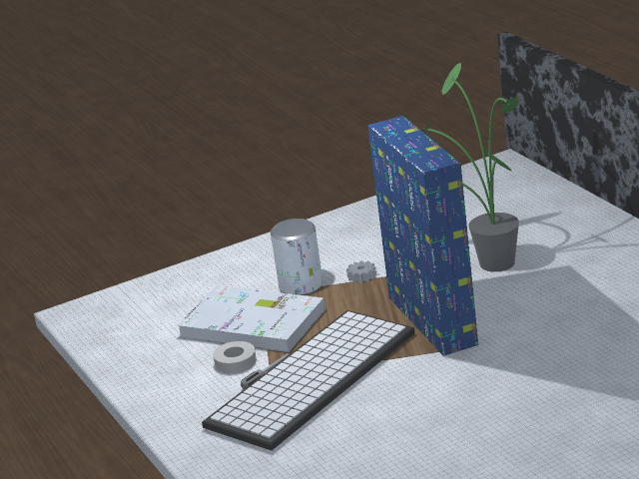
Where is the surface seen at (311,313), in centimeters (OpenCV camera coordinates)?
(-1.3, 11.8, 272.0)

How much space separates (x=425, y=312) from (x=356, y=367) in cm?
14.1

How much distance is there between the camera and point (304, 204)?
4.55m

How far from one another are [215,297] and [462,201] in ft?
1.67

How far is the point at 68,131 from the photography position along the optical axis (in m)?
5.22

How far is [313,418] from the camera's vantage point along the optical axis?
2481 mm

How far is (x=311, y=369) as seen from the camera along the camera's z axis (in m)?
2.57

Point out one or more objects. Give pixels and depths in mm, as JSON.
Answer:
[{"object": "gear", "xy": [361, 271], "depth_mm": 2829}, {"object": "box", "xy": [424, 234], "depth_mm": 2517}]

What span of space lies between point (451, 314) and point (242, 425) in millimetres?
361

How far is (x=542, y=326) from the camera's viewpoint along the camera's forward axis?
2.63m

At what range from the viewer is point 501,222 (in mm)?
2800

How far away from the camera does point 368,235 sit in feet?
9.79

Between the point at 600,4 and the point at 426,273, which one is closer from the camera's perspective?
the point at 426,273

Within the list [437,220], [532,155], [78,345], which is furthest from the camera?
[532,155]

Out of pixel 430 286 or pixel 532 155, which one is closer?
pixel 430 286

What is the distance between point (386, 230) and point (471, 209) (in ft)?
1.25

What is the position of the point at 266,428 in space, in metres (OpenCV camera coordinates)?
(-0.076, 0.270, 2.445)

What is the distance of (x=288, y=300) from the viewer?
2.76m
